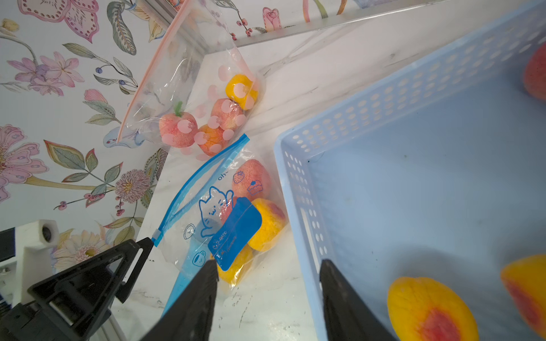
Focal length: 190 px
**Question:** Give the distance from the end effector fingertips to the red peach near <251, 182>. Tell me briefly.
**Answer:** 19.6 cm from the fingertips.

**Question:** Quick one: lateral offset from the jaws to the blue basket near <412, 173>? Tell me briefly.
**Answer:** Around 17.9 cm to the right.

